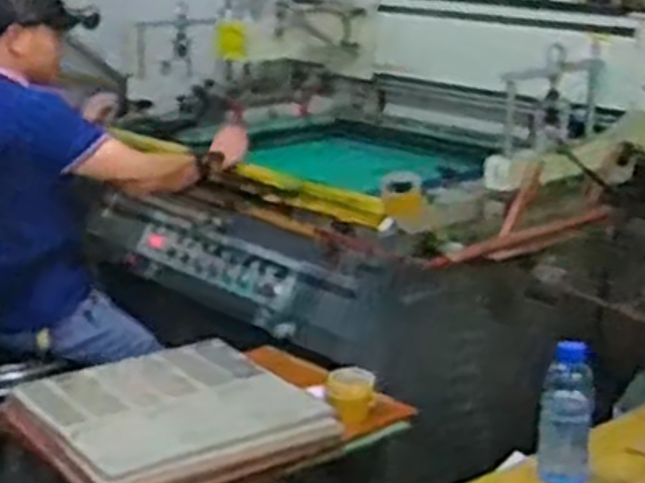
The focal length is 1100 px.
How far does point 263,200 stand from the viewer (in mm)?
2617

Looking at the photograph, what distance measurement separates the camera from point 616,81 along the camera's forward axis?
2.813 m

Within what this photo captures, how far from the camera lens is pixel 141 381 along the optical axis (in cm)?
227.3

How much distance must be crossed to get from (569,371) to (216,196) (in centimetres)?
128.5

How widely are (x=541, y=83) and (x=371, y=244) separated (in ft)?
1.791

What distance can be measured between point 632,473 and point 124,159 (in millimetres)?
1273

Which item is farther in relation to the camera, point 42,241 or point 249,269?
point 249,269

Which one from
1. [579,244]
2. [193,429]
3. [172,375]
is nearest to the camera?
[193,429]

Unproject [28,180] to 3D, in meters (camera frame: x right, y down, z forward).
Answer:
(-0.686, -0.143, 2.528)

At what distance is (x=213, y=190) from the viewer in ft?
8.807

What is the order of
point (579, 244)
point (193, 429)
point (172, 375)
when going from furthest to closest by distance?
point (579, 244) > point (172, 375) > point (193, 429)

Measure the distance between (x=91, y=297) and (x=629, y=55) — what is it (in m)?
1.471

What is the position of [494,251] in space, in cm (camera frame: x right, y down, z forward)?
(38.3, 2.2, 247.9)

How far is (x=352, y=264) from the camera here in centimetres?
246.1

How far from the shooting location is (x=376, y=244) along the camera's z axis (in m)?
2.417

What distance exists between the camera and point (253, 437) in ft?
6.357

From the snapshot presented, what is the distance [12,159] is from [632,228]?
1.541 m

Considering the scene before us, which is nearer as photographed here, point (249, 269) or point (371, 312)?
point (371, 312)

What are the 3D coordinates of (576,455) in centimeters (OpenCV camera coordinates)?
(37.1, 31.4, 162.4)

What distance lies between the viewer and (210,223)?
2.874m

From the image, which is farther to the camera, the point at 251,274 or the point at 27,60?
the point at 251,274

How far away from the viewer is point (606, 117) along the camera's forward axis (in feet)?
9.209

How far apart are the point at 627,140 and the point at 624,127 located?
34 millimetres
